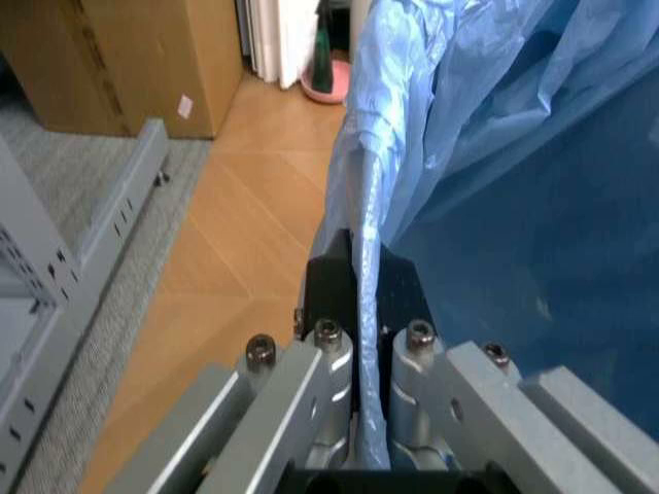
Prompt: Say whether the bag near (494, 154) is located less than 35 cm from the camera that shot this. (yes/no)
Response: yes

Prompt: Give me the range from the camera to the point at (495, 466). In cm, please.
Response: about 6.7 cm

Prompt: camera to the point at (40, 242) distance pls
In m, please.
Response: about 0.495 m

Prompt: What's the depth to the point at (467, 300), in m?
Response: about 0.252 m

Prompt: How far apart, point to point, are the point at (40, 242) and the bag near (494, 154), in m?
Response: about 0.609 m

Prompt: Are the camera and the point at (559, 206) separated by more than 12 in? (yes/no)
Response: no

